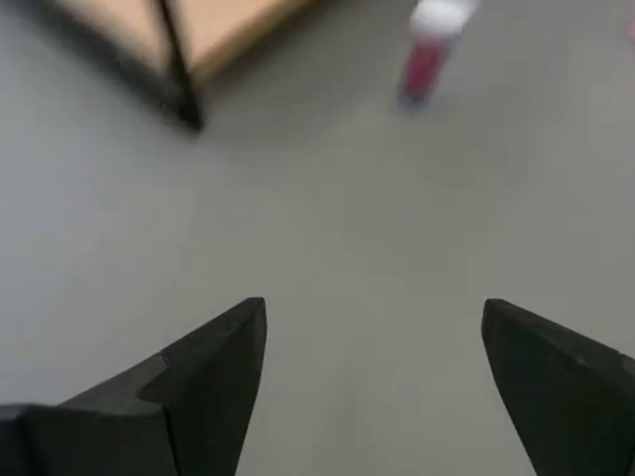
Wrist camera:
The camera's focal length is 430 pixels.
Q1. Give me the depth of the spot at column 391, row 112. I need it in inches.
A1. 10.4 in

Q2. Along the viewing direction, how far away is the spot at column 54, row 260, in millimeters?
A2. 202 mm

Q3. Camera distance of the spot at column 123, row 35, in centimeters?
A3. 21.4 cm

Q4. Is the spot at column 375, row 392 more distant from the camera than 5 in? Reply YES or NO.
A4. YES

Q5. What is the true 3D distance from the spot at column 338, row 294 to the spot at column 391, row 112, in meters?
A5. 0.123 m

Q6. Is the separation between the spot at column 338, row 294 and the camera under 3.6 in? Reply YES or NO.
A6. NO

